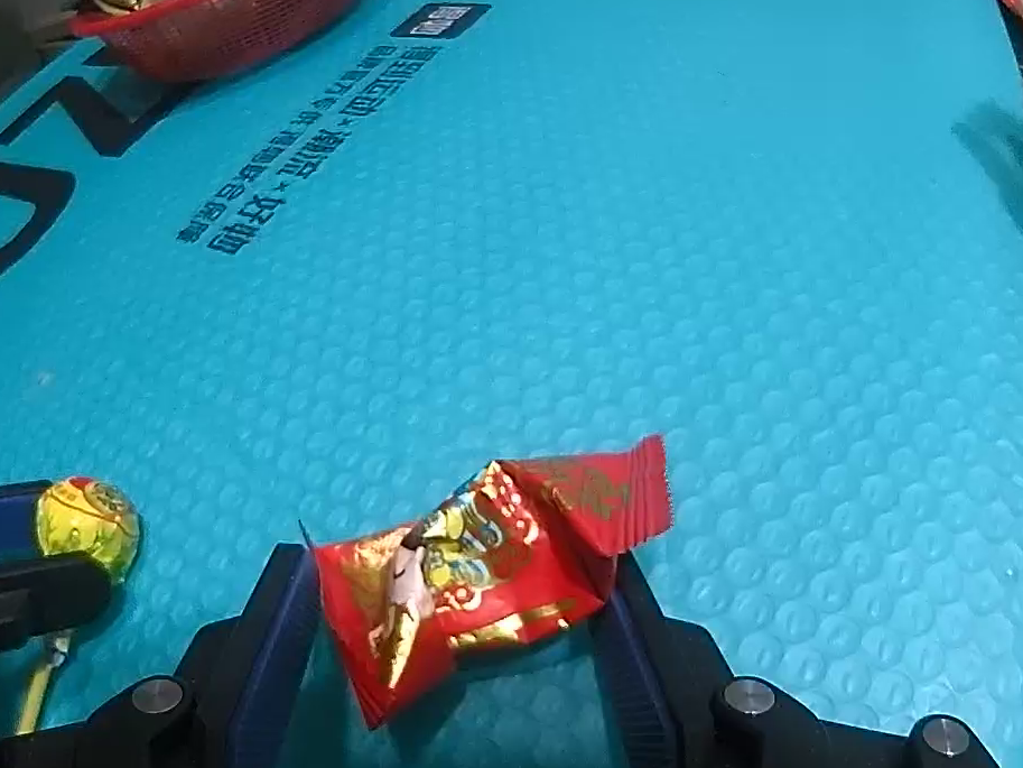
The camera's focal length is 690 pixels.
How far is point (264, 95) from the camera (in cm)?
28.5
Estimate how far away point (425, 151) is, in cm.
22.7
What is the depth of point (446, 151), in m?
0.224
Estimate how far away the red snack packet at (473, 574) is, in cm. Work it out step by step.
Real size ≈ 6.1 cm
Edge pixels: (336, 642), (666, 480)
Size in the image = √((666 − 336)² + (642 − 480)²) = 368 px
Depth = focal length × real size ÷ size in the image = 690 × 6.1 ÷ 368 = 11.4 cm
